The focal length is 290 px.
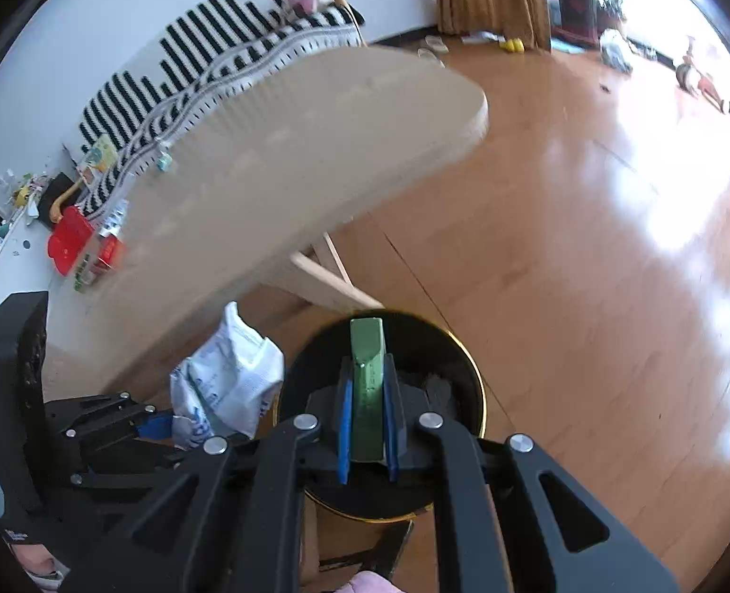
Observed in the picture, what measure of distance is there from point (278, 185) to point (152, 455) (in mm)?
200

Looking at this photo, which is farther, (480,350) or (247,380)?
(480,350)

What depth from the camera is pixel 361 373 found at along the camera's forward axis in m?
0.105

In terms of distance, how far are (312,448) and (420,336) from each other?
29.4 centimetres

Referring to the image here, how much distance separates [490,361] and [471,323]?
0.293 ft

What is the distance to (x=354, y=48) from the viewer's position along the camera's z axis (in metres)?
0.349

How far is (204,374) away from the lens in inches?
6.04

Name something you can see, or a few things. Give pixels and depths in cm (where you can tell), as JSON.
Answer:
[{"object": "packet", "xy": [229, 373], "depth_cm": 15.5}, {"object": "flat green carton", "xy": [365, 388], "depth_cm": 10.2}, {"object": "red box", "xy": [109, 253]}, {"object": "bin", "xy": [474, 392], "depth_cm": 29.7}, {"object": "pale wooden bench", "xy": [295, 151], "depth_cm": 21.8}]

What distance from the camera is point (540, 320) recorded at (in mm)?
525

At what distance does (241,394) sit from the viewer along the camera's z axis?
0.152 metres

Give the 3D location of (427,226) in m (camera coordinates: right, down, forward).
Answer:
(0.159, -0.178, 0.712)

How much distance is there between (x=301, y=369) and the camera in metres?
0.392

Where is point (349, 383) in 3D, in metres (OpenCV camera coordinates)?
(-0.006, 0.031, 0.098)

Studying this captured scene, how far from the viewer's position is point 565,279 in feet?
1.761

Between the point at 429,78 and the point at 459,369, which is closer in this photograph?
the point at 429,78

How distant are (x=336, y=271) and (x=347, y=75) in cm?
27.4

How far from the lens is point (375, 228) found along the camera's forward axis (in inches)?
30.06

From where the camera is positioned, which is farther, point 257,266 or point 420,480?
point 257,266
